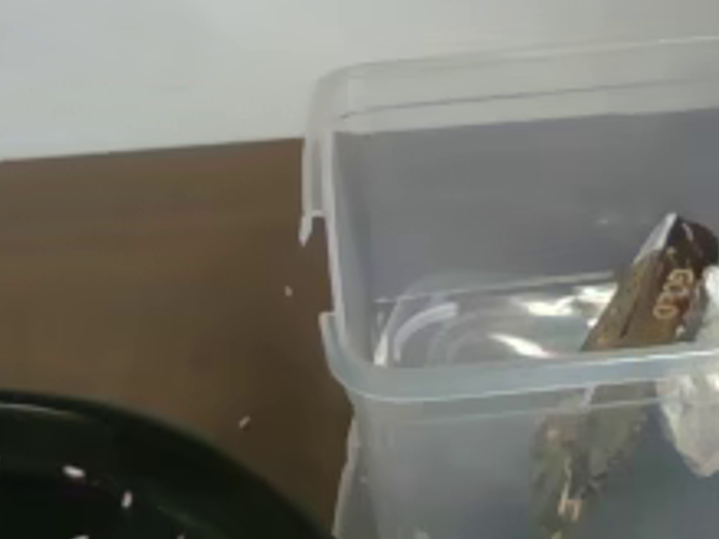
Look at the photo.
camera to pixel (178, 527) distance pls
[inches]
Roughly 13.6 in.
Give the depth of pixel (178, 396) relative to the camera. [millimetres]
The depth is 423 mm.
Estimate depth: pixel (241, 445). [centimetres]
I'd estimate 39.4 cm.
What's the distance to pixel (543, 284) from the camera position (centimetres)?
43.7 cm or so.
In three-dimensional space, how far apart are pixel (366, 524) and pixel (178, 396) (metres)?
0.114 m or so.
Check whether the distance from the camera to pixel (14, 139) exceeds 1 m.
No
